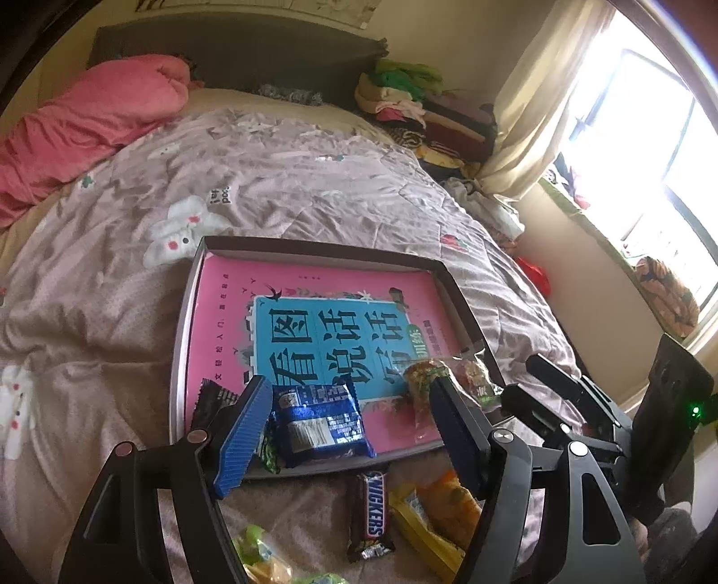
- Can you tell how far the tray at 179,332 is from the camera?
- 184 millimeters
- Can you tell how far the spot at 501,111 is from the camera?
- 1318 millimeters
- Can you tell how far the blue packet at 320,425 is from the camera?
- 179 millimeters
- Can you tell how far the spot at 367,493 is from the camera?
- 160 millimeters
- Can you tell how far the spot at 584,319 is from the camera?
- 1200 millimeters
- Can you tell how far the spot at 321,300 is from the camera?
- 285 millimeters
